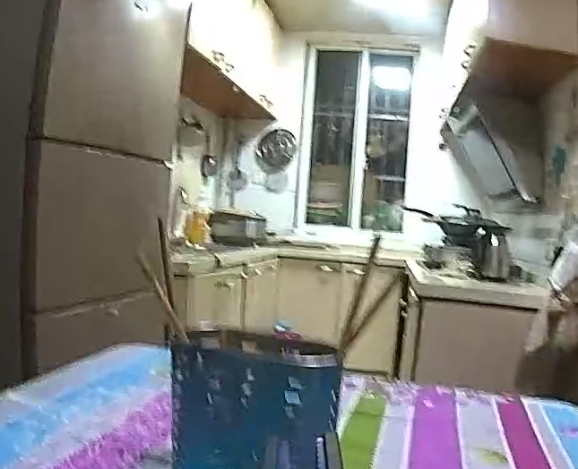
> For the surface at 372,188 and the surface at 81,90, whose distance to the camera is larger?
That would be the surface at 372,188.
> Could you check if the surface at 551,75 is closer to the camera than 3 metres? True or false?
True.
> Given 0.76 metres, is the surface at 575,144 nearer the camera than that? True or false?
False.
> Give the depth of the surface at 499,286 relative to the camera.
About 1.93 metres.
> Say the depth of the surface at 241,320.
2.62 metres or so.
